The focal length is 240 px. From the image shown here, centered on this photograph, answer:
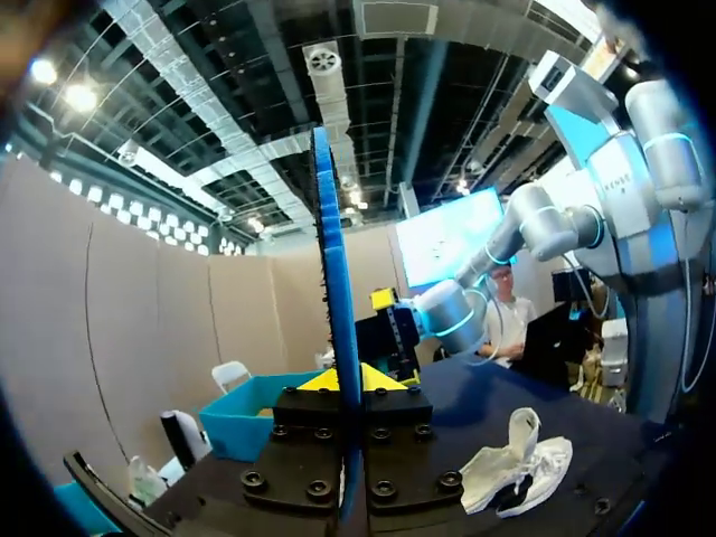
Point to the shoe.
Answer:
[517,462]

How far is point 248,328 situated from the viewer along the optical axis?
2438 millimetres

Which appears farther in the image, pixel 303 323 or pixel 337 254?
pixel 303 323

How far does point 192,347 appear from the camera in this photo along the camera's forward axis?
1734 mm

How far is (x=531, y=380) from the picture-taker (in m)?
0.53

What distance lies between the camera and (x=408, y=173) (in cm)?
595.1

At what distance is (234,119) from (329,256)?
15.330ft

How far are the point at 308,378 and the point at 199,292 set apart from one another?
6.159 ft

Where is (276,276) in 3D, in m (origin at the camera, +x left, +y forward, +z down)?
(0.964, 2.772, 0.037)

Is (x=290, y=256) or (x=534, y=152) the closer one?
(x=290, y=256)

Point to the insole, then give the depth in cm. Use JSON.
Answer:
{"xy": [333, 257], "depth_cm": 7.6}

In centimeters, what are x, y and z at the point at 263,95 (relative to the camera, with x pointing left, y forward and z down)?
(171.6, 321.2, -330.0)

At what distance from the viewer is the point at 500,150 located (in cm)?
516.4

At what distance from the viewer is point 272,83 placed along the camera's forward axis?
3.00m

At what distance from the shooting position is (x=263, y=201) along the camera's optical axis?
6280mm

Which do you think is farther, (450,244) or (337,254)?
(450,244)

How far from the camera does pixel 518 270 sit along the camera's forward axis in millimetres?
2081

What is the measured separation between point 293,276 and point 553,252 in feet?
8.55

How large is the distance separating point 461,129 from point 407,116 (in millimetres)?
1550
